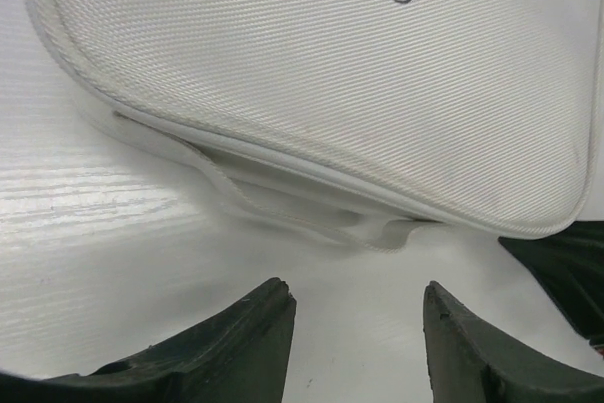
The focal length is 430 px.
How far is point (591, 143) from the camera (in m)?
0.24
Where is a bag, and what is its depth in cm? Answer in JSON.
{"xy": [394, 108], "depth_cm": 18.1}
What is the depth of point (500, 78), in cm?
21.0
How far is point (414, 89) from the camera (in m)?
0.19
